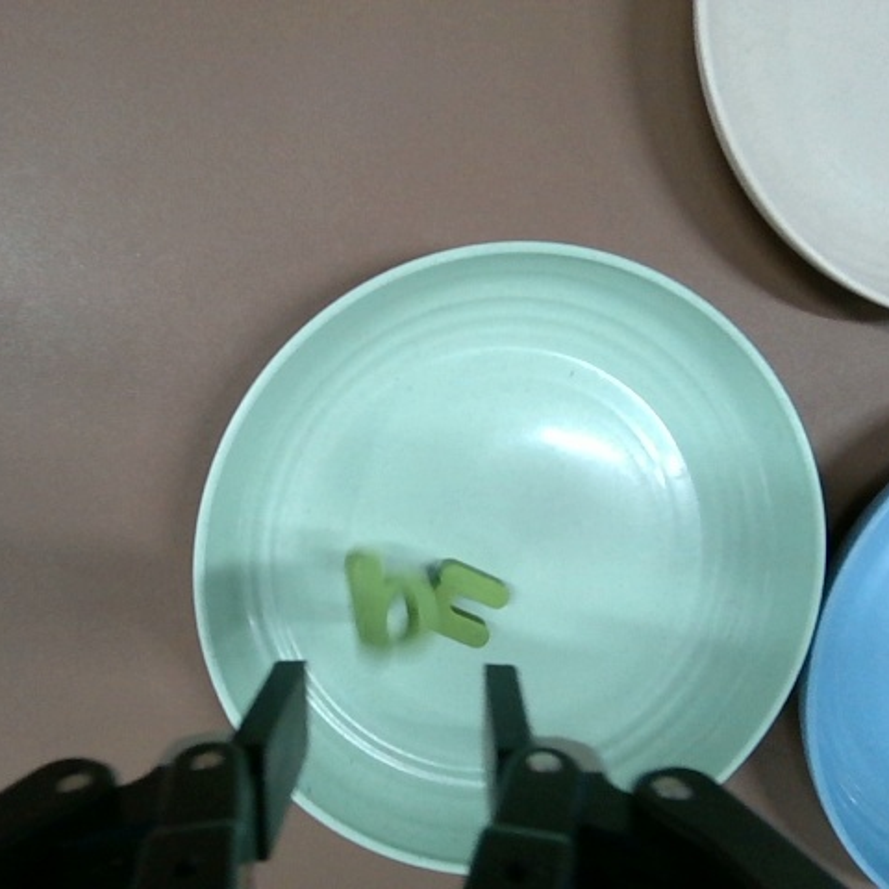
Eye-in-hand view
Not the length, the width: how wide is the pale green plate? About 0.195m, judging by the image.
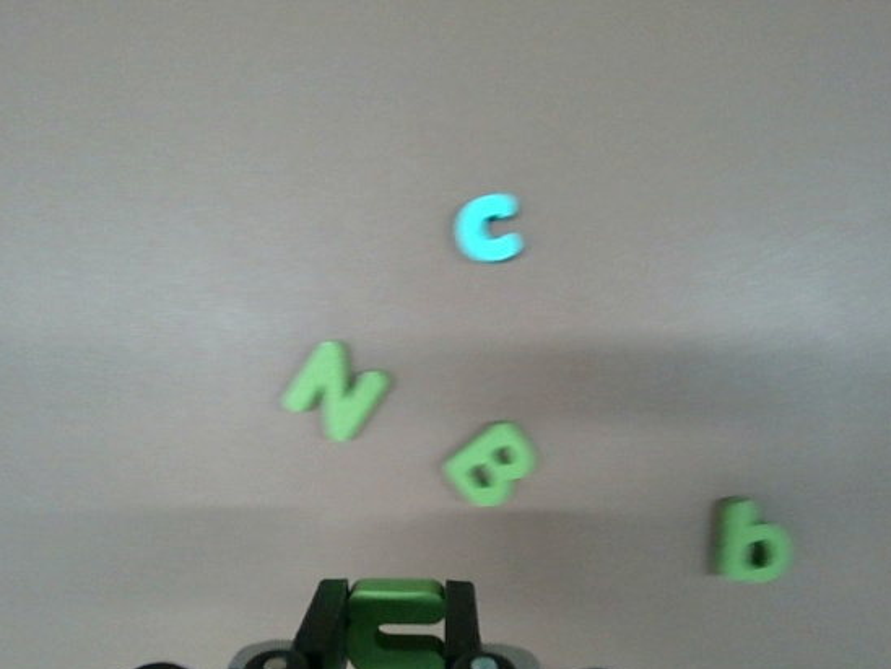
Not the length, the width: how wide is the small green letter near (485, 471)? About 0.024m, judging by the image.
